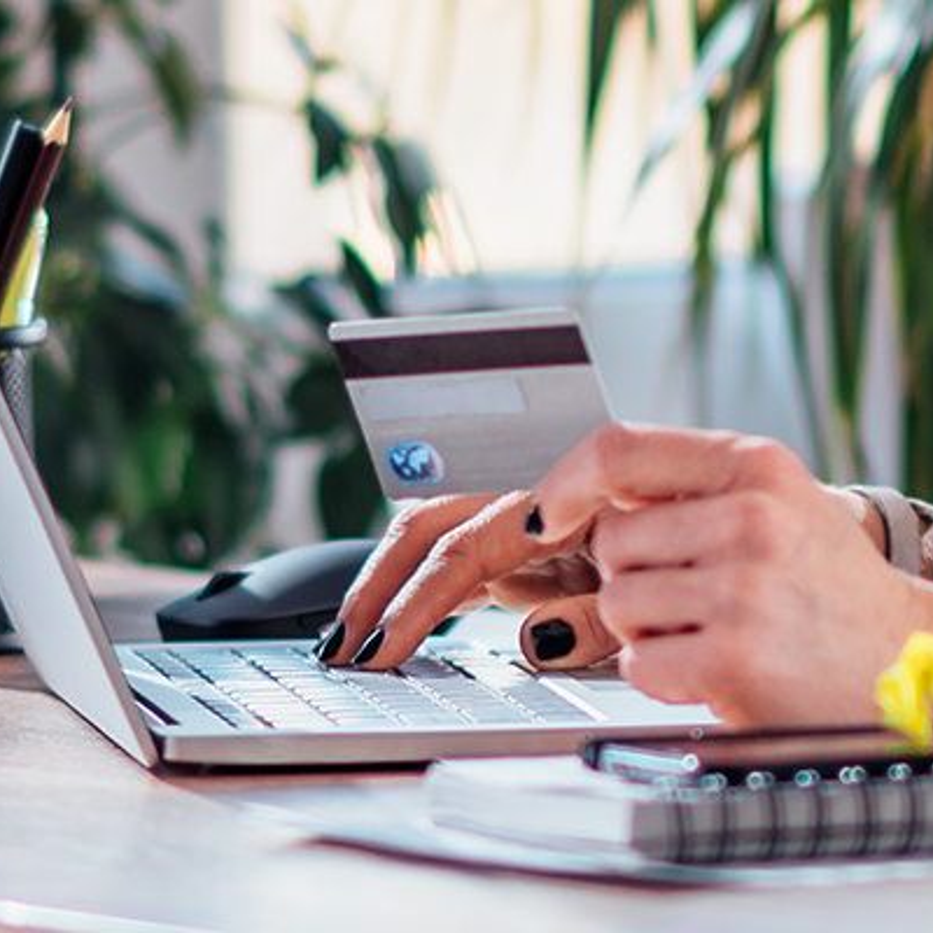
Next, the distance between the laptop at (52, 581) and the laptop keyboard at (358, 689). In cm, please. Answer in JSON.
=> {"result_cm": 14.2}
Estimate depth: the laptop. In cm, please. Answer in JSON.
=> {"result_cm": 91.9}
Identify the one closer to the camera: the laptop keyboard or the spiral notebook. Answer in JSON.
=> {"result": "spiral notebook"}
